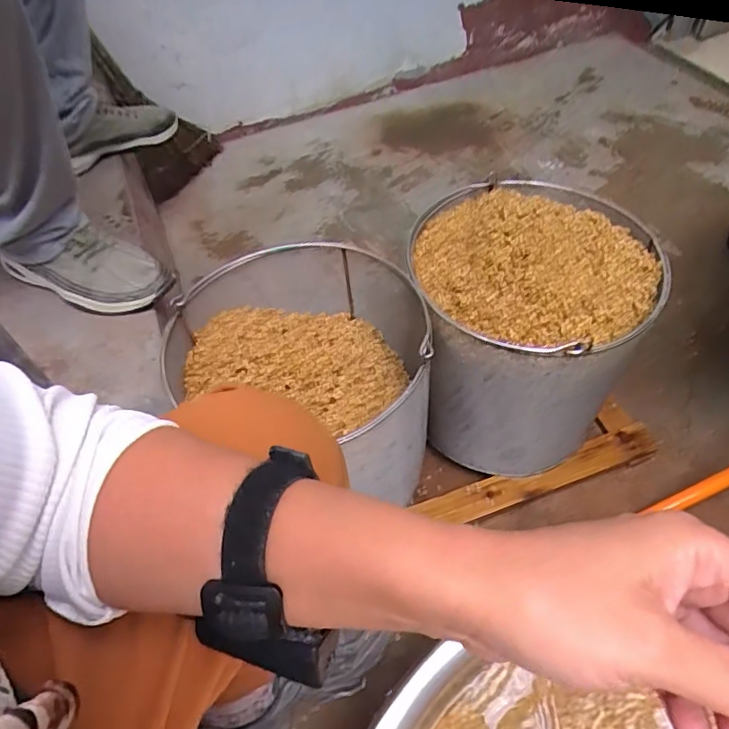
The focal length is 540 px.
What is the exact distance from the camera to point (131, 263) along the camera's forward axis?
0.755 metres

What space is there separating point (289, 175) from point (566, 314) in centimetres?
90.0

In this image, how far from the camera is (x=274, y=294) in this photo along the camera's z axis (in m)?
1.140

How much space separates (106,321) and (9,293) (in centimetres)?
18.9

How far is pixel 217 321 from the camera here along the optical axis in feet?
2.230

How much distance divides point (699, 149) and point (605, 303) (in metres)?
0.949

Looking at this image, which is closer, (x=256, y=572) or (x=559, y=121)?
(x=256, y=572)

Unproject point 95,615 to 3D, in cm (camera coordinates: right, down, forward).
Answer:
(-13.2, 12.4, 26.6)

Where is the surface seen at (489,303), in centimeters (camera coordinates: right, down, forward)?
(13.7, -6.7, 59.6)

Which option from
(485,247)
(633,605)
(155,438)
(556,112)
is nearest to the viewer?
(633,605)

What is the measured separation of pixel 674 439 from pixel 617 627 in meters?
0.786

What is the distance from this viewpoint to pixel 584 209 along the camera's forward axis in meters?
0.678

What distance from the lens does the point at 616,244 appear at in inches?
25.32

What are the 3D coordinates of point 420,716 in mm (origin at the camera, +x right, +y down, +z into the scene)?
(54, 338, 519)

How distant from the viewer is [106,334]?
0.694m

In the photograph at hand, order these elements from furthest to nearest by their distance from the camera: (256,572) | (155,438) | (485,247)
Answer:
1. (485,247)
2. (155,438)
3. (256,572)

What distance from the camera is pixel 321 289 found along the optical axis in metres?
1.133

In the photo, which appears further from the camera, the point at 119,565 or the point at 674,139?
the point at 674,139

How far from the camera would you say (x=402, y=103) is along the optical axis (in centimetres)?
134.1

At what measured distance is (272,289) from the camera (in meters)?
1.135

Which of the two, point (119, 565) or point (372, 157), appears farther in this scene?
point (372, 157)

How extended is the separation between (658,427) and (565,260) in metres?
0.421

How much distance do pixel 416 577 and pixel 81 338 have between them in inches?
26.40
